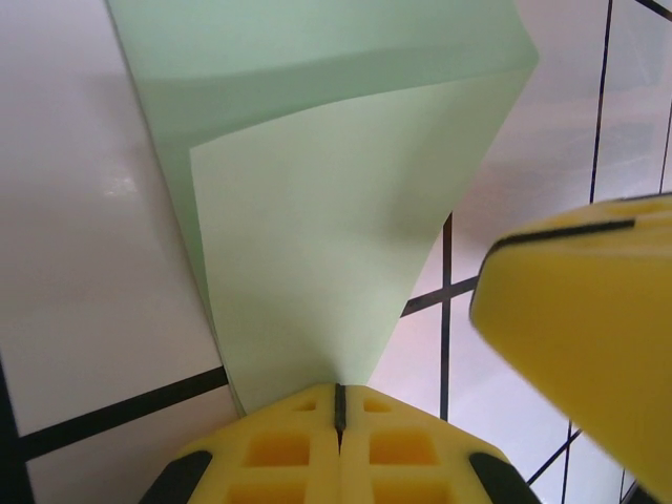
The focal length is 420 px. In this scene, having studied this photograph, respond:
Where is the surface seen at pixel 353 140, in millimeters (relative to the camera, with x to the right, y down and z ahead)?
(4, -24, 88)

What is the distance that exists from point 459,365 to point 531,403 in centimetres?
6.2

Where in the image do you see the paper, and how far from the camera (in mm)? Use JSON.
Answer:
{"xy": [315, 242], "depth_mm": 86}

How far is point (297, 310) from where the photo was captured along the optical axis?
0.085 m

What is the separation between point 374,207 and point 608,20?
14.1 centimetres

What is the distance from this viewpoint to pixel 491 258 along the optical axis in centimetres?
6.8

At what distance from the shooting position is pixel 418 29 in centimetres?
9.6

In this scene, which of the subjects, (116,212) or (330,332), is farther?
(330,332)

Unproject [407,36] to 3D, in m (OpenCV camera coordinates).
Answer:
(0.017, -0.050, 0.094)

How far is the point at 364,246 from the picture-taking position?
9.5 centimetres

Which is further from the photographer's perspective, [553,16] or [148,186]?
[553,16]

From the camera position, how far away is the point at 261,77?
0.241 feet

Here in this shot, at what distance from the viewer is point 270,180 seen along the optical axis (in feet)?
0.254

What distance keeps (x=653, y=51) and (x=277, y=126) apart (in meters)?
0.212

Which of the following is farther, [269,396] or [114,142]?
[269,396]

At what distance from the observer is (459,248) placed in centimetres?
11.8

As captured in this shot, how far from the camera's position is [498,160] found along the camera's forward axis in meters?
0.125

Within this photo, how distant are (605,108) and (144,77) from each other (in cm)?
18.0
